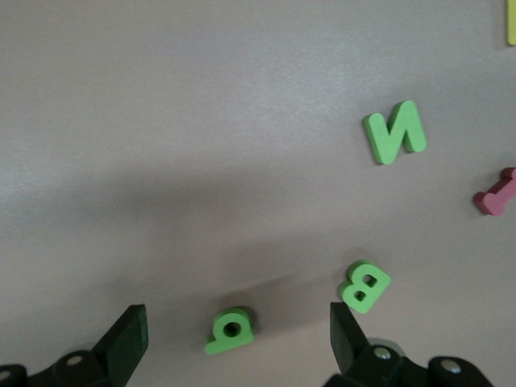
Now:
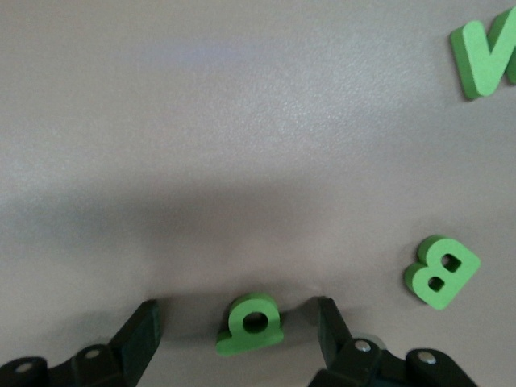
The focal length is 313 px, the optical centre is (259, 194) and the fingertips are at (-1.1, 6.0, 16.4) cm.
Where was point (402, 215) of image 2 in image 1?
[335, 247]
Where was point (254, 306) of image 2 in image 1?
[231, 318]
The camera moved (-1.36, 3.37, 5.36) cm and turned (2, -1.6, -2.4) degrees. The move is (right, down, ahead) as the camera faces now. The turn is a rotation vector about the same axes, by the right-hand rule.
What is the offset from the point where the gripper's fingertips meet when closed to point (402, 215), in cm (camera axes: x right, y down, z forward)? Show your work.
Same point in image 1: (335, 247)
Lens distortion: small
Corrected for the turn = (335, 247) rotated by (-2, 1.6, 2.4) degrees = (342, 262)
Shift in x = 342 − 402 = -60 px
Pixels from centre = 342 − 259 = 83 px
Depth = (focal length × move right − pixels from centre × move ahead) ÷ shift = (313 × (-1.36) − 83 × 5.36) ÷ (-60) = (-425.68 − 444.88) ÷ (-60) = -870.56 ÷ (-60) = 14.5 cm
Right of the camera = (x − centre x) × depth ÷ focal length = (402 − 259) × 14.5 ÷ 313 = 6.6 cm
Down from the camera = (y − centre y) × depth ÷ focal length = (215 − 194) × 14.5 ÷ 313 = 1.0 cm
Offset = (right, down, depth) − fingertips = (6.6, 1.0, 14.5) − (-1.1, 6.0, 16.4) = (7.7, -5.0, -1.9) cm
Between the fingers? no
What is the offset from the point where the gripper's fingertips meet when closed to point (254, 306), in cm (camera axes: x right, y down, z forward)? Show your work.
Same point in image 1: (231, 318)
Lens distortion: small
Corrected for the turn = (231, 318) rotated by (-2, 1.6, 2.4) degrees = (234, 329)
Shift in y = 329 − 306 = 23 px
Pixels from centre = 329 − 194 = 135 px
Depth = (focal length × move down − pixels from centre × move ahead) ÷ shift = (313 × 3.37 − 135 × 5.36) ÷ 23 = (1054.81 − 723.6) ÷ 23 = 331.21 ÷ 23 = 14.4 cm
Right of the camera = (x − centre x) × depth ÷ focal length = (254 − 259) × 14.4 ÷ 313 = -0.2 cm
Down from the camera = (y − centre y) × depth ÷ focal length = (306 − 194) × 14.4 ÷ 313 = 5.2 cm
Offset = (right, down, depth) − fingertips = (-0.2, 5.2, 14.4) − (-1.1, 6.0, 16.4) = (0.9, -0.8, -2.0) cm
Between the fingers? maybe
